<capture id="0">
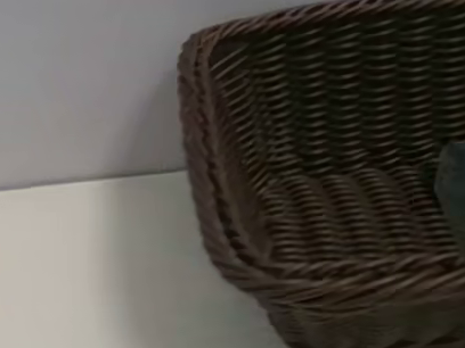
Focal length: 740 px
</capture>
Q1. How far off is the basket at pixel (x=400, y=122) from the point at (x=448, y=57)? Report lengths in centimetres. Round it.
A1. 4 cm

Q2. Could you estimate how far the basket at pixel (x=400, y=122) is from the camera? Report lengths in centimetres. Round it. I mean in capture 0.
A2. 45 cm

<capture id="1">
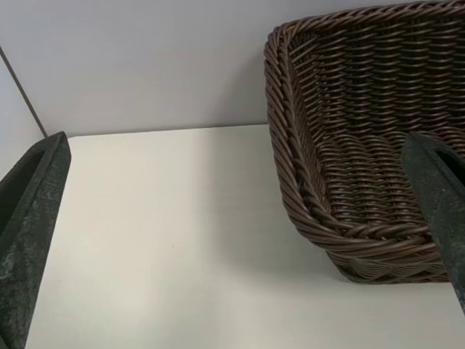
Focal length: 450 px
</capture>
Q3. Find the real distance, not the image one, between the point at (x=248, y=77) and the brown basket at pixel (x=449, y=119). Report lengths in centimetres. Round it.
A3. 16 cm

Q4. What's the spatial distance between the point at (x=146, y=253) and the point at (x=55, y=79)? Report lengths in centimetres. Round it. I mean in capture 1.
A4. 18 cm

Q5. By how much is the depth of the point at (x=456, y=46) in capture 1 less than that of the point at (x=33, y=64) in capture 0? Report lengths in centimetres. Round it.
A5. 9 cm

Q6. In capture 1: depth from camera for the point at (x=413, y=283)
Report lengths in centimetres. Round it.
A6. 30 cm

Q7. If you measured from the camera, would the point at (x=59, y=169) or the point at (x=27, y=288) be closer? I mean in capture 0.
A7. the point at (x=27, y=288)

